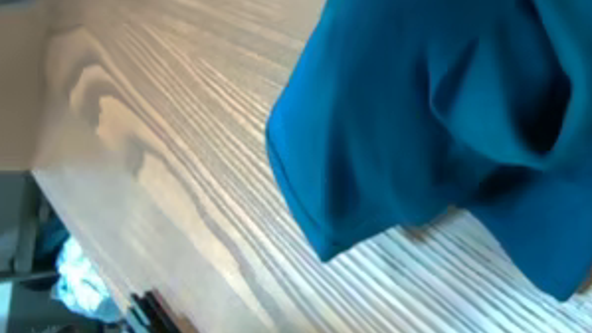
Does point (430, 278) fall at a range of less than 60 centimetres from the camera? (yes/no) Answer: yes
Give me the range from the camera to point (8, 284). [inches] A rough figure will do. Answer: It's about 96 inches away.
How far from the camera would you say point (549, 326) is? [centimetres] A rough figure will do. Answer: Roughly 29 centimetres.
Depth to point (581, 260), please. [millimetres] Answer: About 264 millimetres from the camera.
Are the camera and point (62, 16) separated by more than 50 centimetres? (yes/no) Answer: yes
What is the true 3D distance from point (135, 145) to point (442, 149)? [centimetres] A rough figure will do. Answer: I'd say 45 centimetres.
